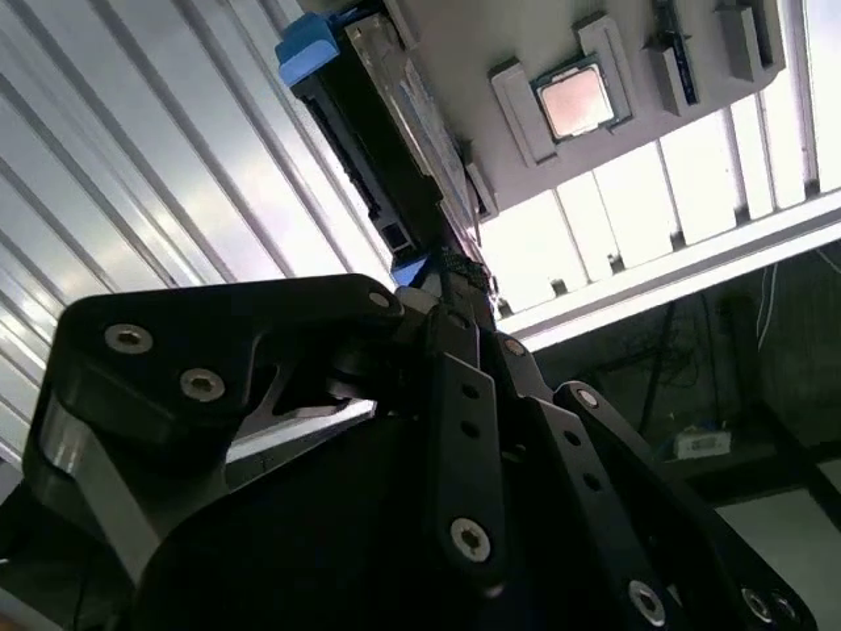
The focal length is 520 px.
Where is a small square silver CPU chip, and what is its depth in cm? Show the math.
Position in the image: (573, 97)
Edge pixels: (565, 72), (585, 132)
Size in the image = sqrt((585 - 565)^2 + (132 - 72)^2) = 63 px
True size ≈ 3.3 cm
Depth = focal length * true size / size in the image = 520 * 3.3 / 63 = 27.2 cm
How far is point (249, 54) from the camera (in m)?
0.283
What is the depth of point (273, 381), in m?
0.096
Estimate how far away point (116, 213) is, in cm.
33.6
